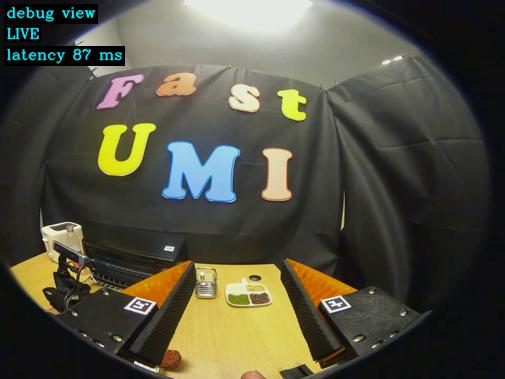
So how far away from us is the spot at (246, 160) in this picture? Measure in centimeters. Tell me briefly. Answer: About 78.7 centimeters.
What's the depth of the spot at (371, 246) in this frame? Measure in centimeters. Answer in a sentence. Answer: I'd estimate 62.8 centimeters.
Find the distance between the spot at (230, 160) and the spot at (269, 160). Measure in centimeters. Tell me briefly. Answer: 19.4 centimeters or so.
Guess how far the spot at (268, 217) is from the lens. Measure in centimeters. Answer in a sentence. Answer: The camera is 78.4 centimeters from the spot at (268, 217).
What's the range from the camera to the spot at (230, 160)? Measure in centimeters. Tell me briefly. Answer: Maybe 76.8 centimeters.
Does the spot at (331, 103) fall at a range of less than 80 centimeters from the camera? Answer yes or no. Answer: no
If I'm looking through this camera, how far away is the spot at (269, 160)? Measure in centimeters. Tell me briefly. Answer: Estimated at 81.7 centimeters.
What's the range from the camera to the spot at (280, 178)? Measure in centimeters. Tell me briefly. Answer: Maybe 81.9 centimeters.
